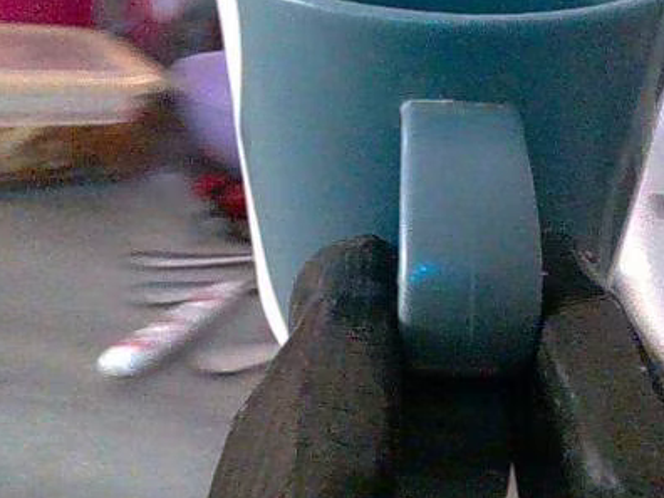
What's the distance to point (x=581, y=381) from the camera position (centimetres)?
Somewhere near 6.2cm.

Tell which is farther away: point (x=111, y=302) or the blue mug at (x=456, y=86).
Point (x=111, y=302) is deeper.

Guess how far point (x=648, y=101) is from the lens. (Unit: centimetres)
It's 10.1cm away.

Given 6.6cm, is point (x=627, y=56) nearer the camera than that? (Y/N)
N.

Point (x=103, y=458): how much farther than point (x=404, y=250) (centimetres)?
That's about 15.5cm.

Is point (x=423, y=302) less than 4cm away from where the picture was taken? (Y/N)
N.

